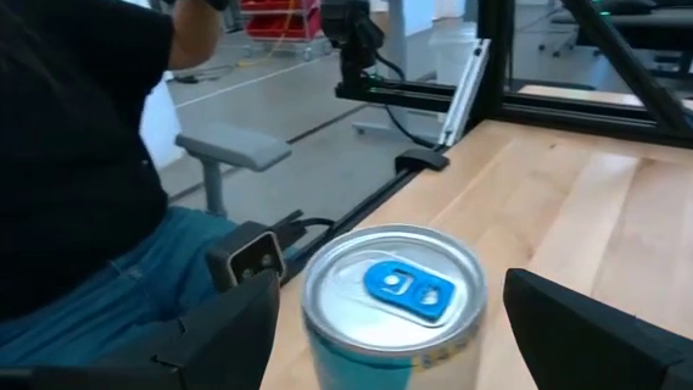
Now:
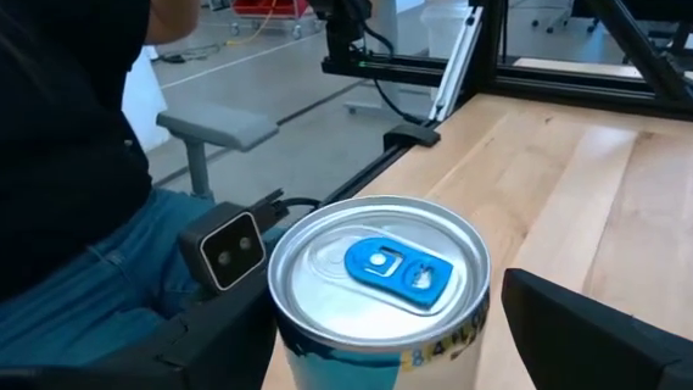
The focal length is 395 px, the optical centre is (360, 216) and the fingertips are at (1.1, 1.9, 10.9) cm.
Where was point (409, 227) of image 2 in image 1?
[418, 251]
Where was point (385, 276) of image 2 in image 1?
[398, 294]
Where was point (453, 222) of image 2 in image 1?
[456, 248]
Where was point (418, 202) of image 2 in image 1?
[426, 230]
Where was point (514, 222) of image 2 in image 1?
[520, 244]
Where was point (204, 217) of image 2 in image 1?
[229, 235]
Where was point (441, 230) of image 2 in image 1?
[446, 255]
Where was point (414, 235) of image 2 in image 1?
[423, 259]
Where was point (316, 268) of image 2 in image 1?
[339, 287]
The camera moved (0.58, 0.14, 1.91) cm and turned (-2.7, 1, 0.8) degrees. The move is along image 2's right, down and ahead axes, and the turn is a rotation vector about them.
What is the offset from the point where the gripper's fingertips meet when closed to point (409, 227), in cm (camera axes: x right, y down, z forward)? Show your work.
Match in image 1: (418, 251)
Lens distortion: small
Corrected for the turn = (418, 251) rotated by (2.7, -1, -0.8) degrees = (411, 231)
Disparity in y = 231 - 227 = 4 px, too small to triangulate
Estimated depth ≈ 10.4 cm
Right of the camera = (x - centre x) * depth / focal length = (409 - 360) * 10.4 / 395 = 1.3 cm
Down from the camera = (y - centre y) * depth / focal length = (227 - 216) * 10.4 / 395 = 0.3 cm
From the fingertips = (right, down, depth) - fingertips = (1.3, 0.3, 10.4) - (1.1, 1.9, 10.9) = (0.2, -1.6, -0.5) cm
If I closed now, would that point be between the fingertips? maybe
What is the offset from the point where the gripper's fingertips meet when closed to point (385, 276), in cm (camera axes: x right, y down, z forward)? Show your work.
Match in image 1: (398, 294)
Lens distortion: small
Corrected for the turn = (398, 294) rotated by (2.7, -1, -0.8) degrees = (392, 274)
Disparity in x = 392 - 385 = 7 px, too small to triangulate
Estimated depth ≈ 9.0 cm
Right of the camera = (x - centre x) * depth / focal length = (385 - 360) * 9.0 / 395 = 0.6 cm
Down from the camera = (y - centre y) * depth / focal length = (276 - 216) * 9.0 / 395 = 1.4 cm
From the fingertips = (right, down, depth) - fingertips = (0.6, 1.4, 9.0) - (1.1, 1.9, 10.9) = (-0.5, -0.5, -1.9) cm
If I closed now, would that point be between the fingertips? maybe
